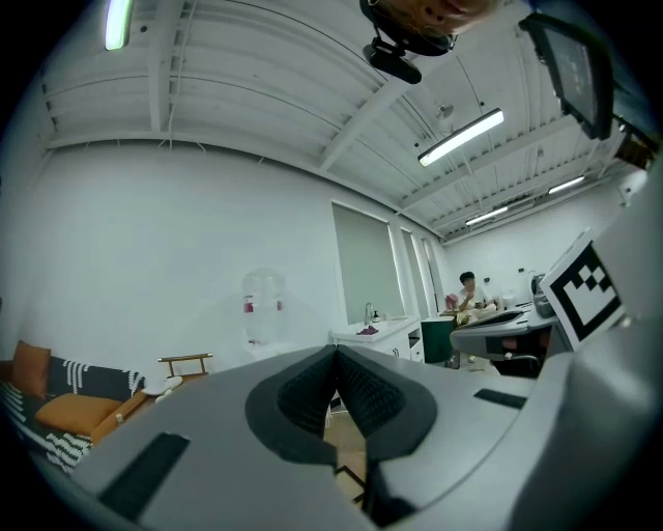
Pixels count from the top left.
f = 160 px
what depth is the surface at 289,174 at
A rough figure will do. Say it as you would aloud.
One hundred seventy-four centimetres
what depth is the surface at 373,254 at
A rough figure will do. Say it as you would aloud.
Two hundred thirty-five centimetres
what depth is the surface at 198,289 at
A rough figure will do. Say it as you would aloud.
Ninety-six centimetres
what depth is the surface at 368,212 at
A rough figure will do. Say it as you would aloud.
Two hundred forty-eight centimetres
what depth is the surface at 382,334 at
A rough figure will do. Say it as you would aloud.
One hundred nineteen centimetres
what depth is the surface at 366,319 at
A rough figure will do. Say it as you would aloud.
One hundred seventy-five centimetres
Depth estimate for the surface at 444,285, please. A rough figure will do. Say it as you would aloud.
Three hundred sixty-two centimetres
